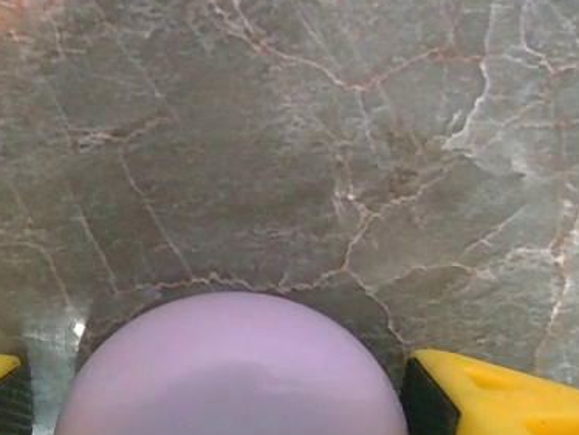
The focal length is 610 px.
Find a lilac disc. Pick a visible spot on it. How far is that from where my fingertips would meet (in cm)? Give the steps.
Where the fingertips would meet: pixel (212, 377), depth ≈ 9.3 cm
Lilac disc: pixel (232, 409), depth ≈ 7.5 cm
Forward = object depth - fingertip depth = 7.5 - 9.3 = -1.8 cm
Right of the fingertips ≈ 0.2 cm
Down from the fingertips ≈ -0.3 cm
Straight-line distance = sqrt(forward^2 + right^2 + down^2) = sqrt((-1.8)^2 + 0.2^2 + (-0.3)^2) = 1.8 cm
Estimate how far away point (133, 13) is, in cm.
7.8
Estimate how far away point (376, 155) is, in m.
0.084
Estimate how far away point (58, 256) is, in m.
0.087
